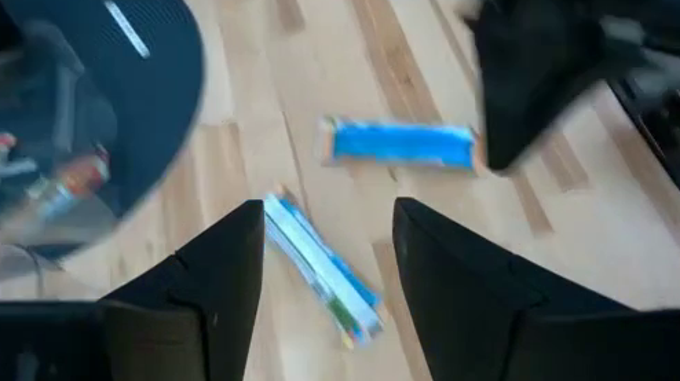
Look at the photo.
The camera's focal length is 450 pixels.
Image-frame vertical shift to point the gripper at the blue bar = down
jaw tips to the blue bar forward along the approach axis = 19.4 cm
